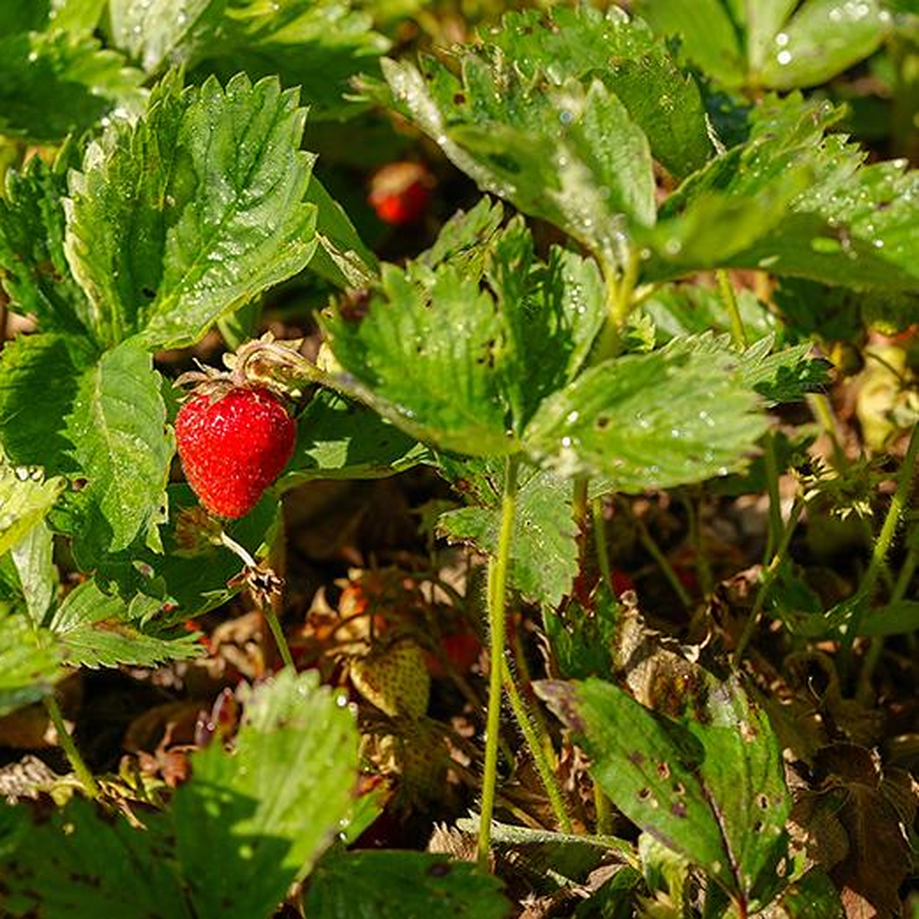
(1) Tell me the width of the red strawberry near (233, 447) in the real world. [centimeters]
Solution: 2.3 cm
(2) what is distance of the hairy green stem near (496, 653) to the camera
A) 39.6 cm B) 24.4 cm
Solution: A
(3) How far does the red strawberry near (233, 447) lie from the point of view of this shot?
A) 41.8 cm B) 19.4 cm
Solution: A
